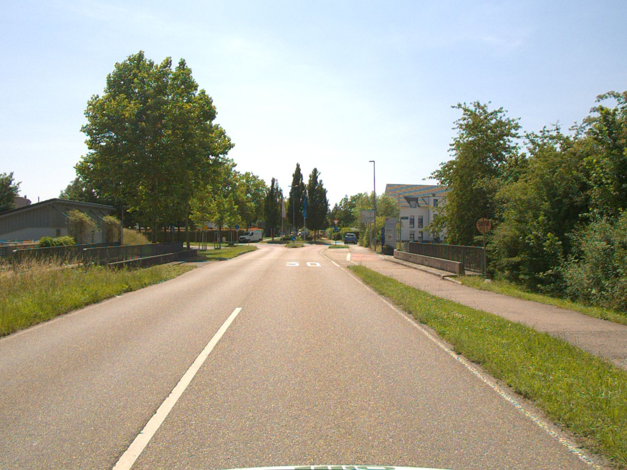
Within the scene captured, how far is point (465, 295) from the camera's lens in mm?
17064

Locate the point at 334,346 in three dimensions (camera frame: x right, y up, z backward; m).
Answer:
(0.28, -1.40, -8.30)

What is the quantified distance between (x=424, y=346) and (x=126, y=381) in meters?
3.97

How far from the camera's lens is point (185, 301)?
45.0 feet

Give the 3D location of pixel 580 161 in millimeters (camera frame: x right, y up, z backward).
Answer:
(8592, 2244, -20390)

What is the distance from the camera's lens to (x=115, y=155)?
40.3m

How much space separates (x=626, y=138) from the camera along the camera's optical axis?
19099 millimetres

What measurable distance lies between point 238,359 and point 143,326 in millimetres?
3071

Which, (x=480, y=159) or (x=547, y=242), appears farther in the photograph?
(x=480, y=159)

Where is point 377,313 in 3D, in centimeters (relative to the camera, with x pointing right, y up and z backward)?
(120, -140, -1191)

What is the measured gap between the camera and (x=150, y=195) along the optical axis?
38254 mm

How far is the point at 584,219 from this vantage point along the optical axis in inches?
791

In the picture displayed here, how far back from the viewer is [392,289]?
16.7m

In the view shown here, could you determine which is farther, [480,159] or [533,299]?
[480,159]

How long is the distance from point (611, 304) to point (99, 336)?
467 inches

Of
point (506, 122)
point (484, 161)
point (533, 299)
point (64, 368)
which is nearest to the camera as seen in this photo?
point (64, 368)

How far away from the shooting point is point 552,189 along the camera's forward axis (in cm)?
2035

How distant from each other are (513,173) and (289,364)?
18.5 metres

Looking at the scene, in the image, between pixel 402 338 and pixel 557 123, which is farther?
pixel 557 123

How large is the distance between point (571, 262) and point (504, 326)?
26.9ft

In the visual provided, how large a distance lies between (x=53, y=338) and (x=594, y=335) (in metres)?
8.49

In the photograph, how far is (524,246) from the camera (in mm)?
20505

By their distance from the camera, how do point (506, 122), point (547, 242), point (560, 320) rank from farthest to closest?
point (506, 122) > point (547, 242) > point (560, 320)
